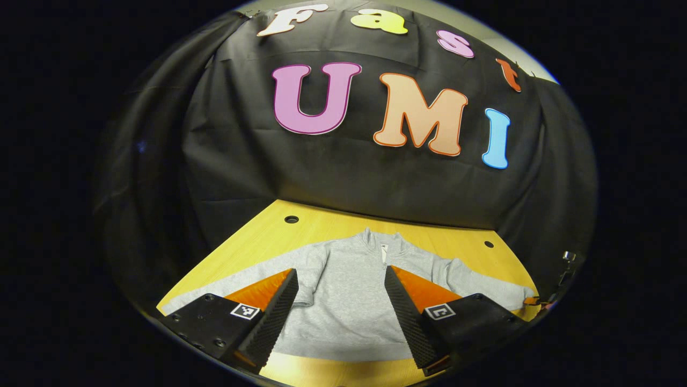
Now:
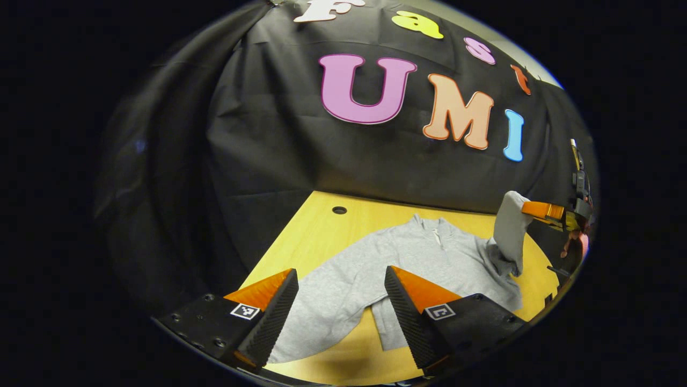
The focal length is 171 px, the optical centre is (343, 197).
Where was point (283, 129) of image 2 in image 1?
[244, 142]
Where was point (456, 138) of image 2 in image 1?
[417, 145]
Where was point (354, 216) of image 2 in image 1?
[303, 226]
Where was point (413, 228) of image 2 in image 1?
[356, 242]
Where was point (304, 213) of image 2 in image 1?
[258, 220]
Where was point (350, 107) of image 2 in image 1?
[298, 118]
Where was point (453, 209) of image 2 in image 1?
[419, 222]
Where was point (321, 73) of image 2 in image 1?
[274, 86]
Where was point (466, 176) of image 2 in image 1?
[433, 186]
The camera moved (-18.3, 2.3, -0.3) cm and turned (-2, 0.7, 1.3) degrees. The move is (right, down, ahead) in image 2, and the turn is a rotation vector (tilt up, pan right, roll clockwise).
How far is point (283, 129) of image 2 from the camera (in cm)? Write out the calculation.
In image 1: (244, 142)
Lens distortion: too large to triangulate
Depth ≈ 54.9 cm
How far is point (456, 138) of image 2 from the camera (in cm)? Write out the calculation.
In image 1: (417, 145)
Lens distortion: too large to triangulate
Depth ≈ 50.7 cm
